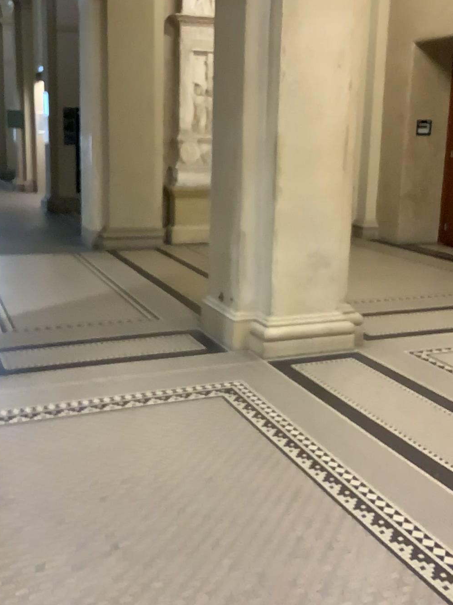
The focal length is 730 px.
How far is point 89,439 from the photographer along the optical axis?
3.64 metres

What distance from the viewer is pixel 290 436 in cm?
373

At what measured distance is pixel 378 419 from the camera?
395cm

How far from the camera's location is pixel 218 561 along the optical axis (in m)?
2.66

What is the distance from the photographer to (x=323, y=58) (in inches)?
188

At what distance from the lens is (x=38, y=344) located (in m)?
4.91

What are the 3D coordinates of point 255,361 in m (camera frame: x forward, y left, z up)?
(4.85, -0.19, -0.39)

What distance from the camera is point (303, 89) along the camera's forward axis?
15.8 ft

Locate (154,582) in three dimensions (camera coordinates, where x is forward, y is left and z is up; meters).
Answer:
(2.54, 0.25, -0.94)

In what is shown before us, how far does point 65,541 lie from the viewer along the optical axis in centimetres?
276

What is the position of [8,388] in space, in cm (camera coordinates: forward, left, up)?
(425, 126, -50)

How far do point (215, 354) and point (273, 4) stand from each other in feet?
7.60

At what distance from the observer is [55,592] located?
97.5 inches

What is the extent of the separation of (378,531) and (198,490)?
762mm
